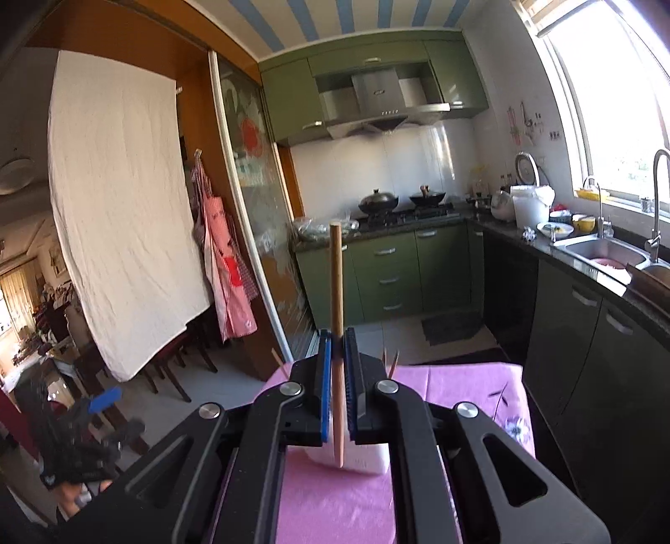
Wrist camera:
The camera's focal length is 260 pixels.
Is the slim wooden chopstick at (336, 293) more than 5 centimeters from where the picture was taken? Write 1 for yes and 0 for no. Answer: 1
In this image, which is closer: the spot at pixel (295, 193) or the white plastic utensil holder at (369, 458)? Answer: white plastic utensil holder at (369, 458)
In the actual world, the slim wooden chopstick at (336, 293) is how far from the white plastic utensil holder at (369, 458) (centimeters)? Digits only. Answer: 30.4
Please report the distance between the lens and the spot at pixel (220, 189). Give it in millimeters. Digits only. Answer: 1239
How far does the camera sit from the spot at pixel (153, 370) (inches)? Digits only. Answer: 79.2
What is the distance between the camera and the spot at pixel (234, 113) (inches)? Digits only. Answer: 48.9
